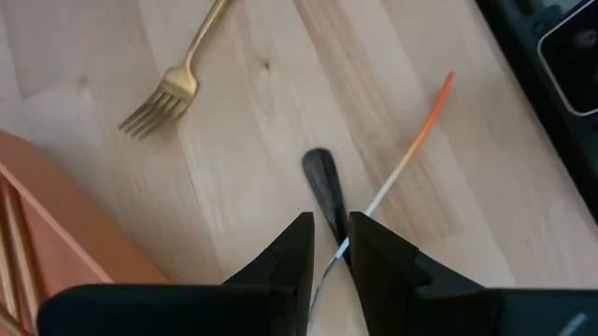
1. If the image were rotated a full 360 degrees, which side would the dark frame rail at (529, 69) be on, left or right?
right
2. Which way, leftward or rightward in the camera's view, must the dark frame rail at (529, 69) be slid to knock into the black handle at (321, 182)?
leftward
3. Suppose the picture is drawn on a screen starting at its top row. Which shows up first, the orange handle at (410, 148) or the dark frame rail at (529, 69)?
the dark frame rail
